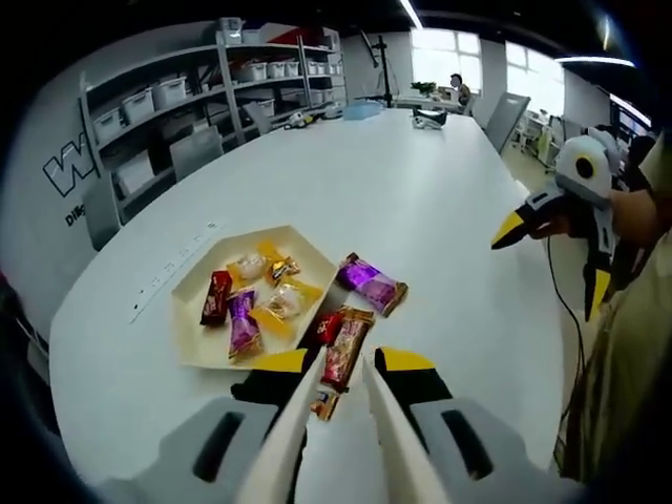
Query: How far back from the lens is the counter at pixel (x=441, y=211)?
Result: 34.3 cm
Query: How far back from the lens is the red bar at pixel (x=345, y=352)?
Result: 18.1 cm
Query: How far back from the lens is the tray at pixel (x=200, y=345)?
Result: 20.0 cm
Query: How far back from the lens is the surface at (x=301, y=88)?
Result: 302.5 cm
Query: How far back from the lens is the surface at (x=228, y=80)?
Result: 154.3 cm
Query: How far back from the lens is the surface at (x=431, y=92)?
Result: 249.1 cm
